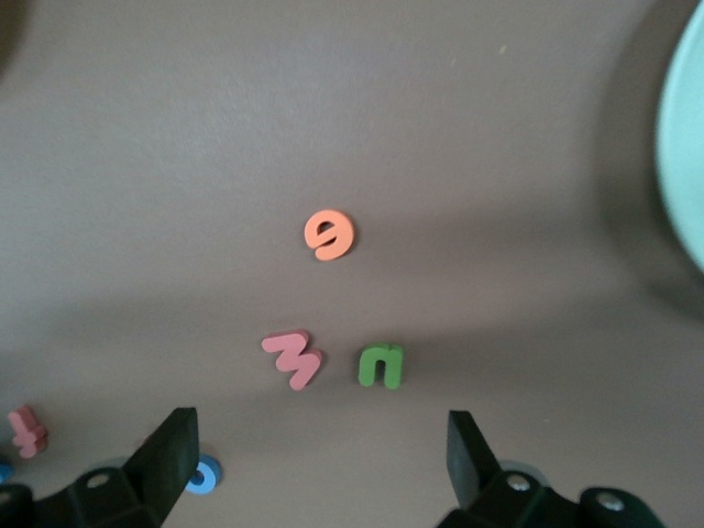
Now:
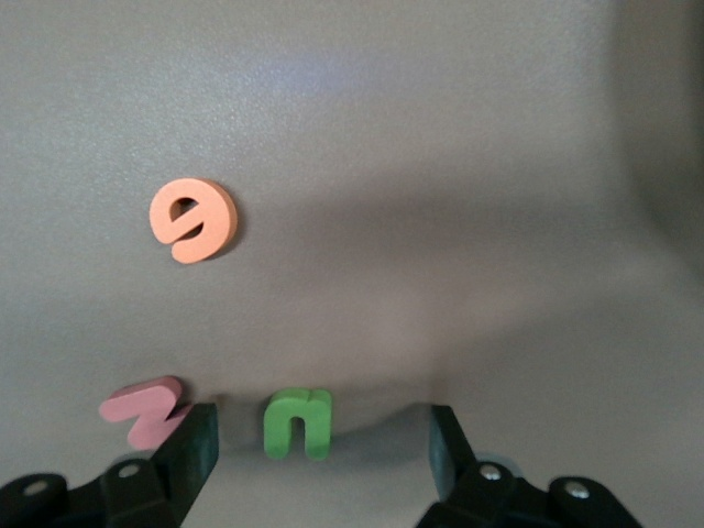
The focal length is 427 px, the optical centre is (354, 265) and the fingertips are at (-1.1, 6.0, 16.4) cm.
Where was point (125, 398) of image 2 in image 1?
[276, 339]
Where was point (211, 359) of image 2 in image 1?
[329, 319]
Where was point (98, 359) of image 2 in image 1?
[259, 315]
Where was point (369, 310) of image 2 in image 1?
[430, 296]
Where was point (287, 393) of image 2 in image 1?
[375, 345]
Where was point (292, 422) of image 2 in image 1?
[377, 363]
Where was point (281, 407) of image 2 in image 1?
[371, 353]
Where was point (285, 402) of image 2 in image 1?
[374, 350]
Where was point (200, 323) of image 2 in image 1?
[325, 297]
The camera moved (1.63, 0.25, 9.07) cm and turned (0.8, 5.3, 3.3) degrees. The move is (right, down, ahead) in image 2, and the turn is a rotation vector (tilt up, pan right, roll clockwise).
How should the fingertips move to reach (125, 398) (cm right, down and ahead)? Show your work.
Same point in image 1: (276, 339)
Lens distortion: small
Corrected for the turn = (276, 339) rotated by (-0.8, -5.3, -3.3) degrees = (239, 352)
Disparity in x = 239 - 125 = 114 px
Pixels from centre = 239 - 354 = -115 px
Depth = (focal length * move right - pixels from centre * move ahead) / disparity = (427 * 1.63 - (-115) * 9.07) / 114 = (696.01 - (-1043.05)) / 114 = 1739.06 / 114 = 15.3 cm
Right of the camera = (x - centre x) * depth / focal length = (125 - 354) * 15.3 / 427 = -8.2 cm
Down from the camera = (y - centre y) * depth / focal length = (398 - 265) * 15.3 / 427 = 4.8 cm
From the fingertips = (right, down, depth) - fingertips = (-8.2, 4.8, 15.3) - (-1.1, 6.0, 16.4) = (-7.1, -1.2, -1.1) cm
Between the fingers? no
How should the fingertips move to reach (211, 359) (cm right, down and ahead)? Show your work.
Same point in image 1: (329, 319)
Lens distortion: small
Corrected for the turn = (329, 319) rotated by (-0.8, -5.3, -3.3) degrees = (292, 328)
Disparity in x = 292 - 211 = 81 px
Pixels from centre = 292 - 354 = -62 px
Depth = (focal length * move right - pixels from centre * move ahead) / disparity = (427 * 1.63 - (-62) * 9.07) / 81 = (696.01 - (-562.34)) / 81 = 1258.35 / 81 = 15.5 cm
Right of the camera = (x - centre x) * depth / focal length = (211 - 354) * 15.5 / 427 = -5.2 cm
Down from the camera = (y - centre y) * depth / focal length = (359 - 265) * 15.5 / 427 = 3.4 cm
From the fingertips = (right, down, depth) - fingertips = (-5.2, 3.4, 15.5) - (-1.1, 6.0, 16.4) = (-4.1, -2.6, -0.9) cm
Between the fingers? no
